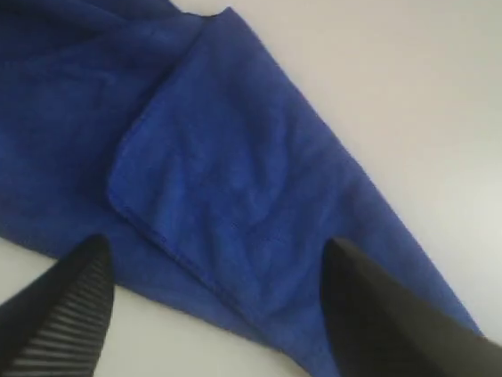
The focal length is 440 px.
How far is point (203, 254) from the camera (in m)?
0.249
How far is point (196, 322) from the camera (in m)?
0.242
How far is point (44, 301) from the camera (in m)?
0.082
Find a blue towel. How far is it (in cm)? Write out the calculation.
Pixel: (97, 109)
Edges: (135, 290), (253, 34)
Apparent size = √((253 - 135)² + (290 - 34)²) = 282 px
Actual size ≈ 16.9 cm
Distance from the camera = focal length · actual size / apparent size = 440 · 16.9 / 282 = 26.4 cm
